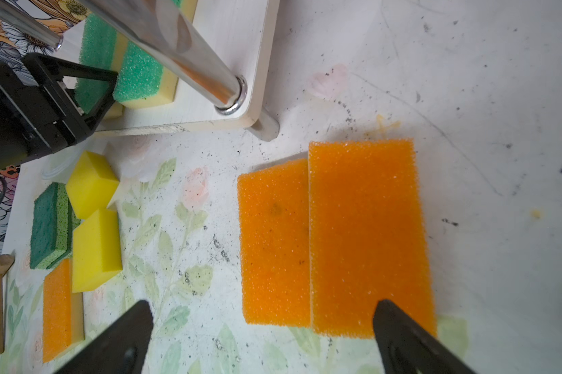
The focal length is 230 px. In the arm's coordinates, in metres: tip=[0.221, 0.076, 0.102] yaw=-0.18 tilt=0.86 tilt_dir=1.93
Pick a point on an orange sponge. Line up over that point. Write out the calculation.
Orange sponge: pixel (272, 189)
Spot straight below the gripper: (309, 287)
Error right in the image: about -0.034 m
Error up in the image: about 0.067 m
Image right, in the arm's axes = (cos(yaw), sin(yaw)) = (cos(-0.18), sin(-0.18)) = (0.984, -0.179)
Image up, in the arm's axes = (-sin(yaw), cos(yaw)) = (0.179, 0.984)
Move = error right * image right + error up * image up = -0.034 * (0.984, -0.179) + 0.067 * (0.179, 0.984) = (-0.021, 0.072) m
New position = tip + move = (0.221, 0.076) + (-0.021, 0.072) = (0.200, 0.148) m
Length of the move = sqrt((-0.021)^2 + 0.072^2) = 0.075 m
Already lined up (within 0.02 m)? 0.075 >= 0.02, so no
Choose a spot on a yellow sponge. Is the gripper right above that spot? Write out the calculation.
Yellow sponge: pixel (96, 236)
Spot straight below the gripper: (309, 287)
Error right in the image: about -0.296 m
Error up in the image: about 0.036 m
Image right, in the arm's axes = (cos(yaw), sin(yaw)) = (cos(-0.18), sin(-0.18)) = (0.984, -0.179)
Image up, in the arm's axes = (-sin(yaw), cos(yaw)) = (0.179, 0.984)
Move = error right * image right + error up * image up = -0.296 * (0.984, -0.179) + 0.036 * (0.179, 0.984) = (-0.285, 0.088) m
New position = tip + move = (0.221, 0.076) + (-0.285, 0.088) = (-0.064, 0.164) m
Length of the move = sqrt((-0.285)^2 + 0.088^2) = 0.298 m
Lined up (within 0.02 m)? 0.298 >= 0.02, so no
